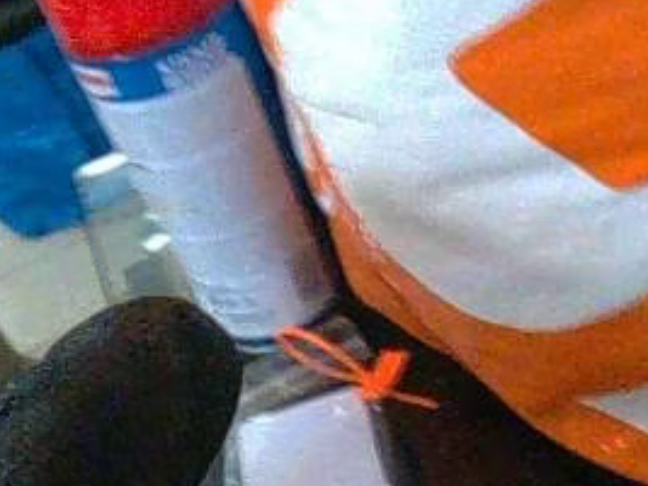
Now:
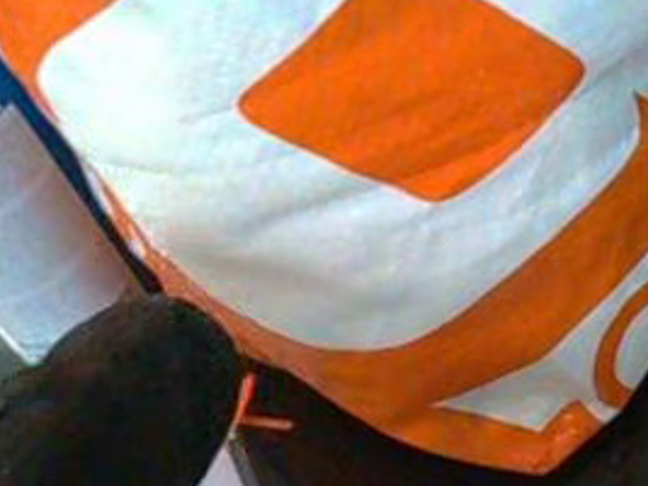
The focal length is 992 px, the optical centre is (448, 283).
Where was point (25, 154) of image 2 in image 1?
[240, 104]
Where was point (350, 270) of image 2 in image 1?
[524, 245]
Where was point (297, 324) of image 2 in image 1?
[463, 293]
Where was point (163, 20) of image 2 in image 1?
out of view
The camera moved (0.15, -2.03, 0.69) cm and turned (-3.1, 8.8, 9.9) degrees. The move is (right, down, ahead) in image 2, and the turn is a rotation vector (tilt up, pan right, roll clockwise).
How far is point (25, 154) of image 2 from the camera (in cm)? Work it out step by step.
Same point in image 1: (240, 104)
Lens distortion: small
With the camera's turn undone = (240, 104) rotated by (3.1, -8.8, -9.9) degrees = (37, 93)
Disparity in y = 93 - 154 = -61 px
Pixels from centre = 93 - 283 = -190 px
Depth = (focal length * move down - pixels from centre * move ahead) / disparity = (992 * (-2.03) - (-190) * 0.69) / (-61) = (-2013.76 - (-131.1)) / (-61) = -1882.66 / (-61) = 30.9 cm
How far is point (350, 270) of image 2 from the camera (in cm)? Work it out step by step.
Same point in image 1: (524, 245)
Lens distortion: small
With the camera's turn undone = (524, 245) rotated by (3.1, -8.8, -9.9) degrees = (360, 192)
Disparity in y = 192 - 270 = -78 px
Pixels from centre = 192 - 283 = -91 px
Depth = (focal length * move down - pixels from centre * move ahead) / disparity = (992 * (-2.03) - (-91) * 0.69) / (-78) = (-2013.76 - (-62.79)) / (-78) = -1950.97 / (-78) = 25.0 cm
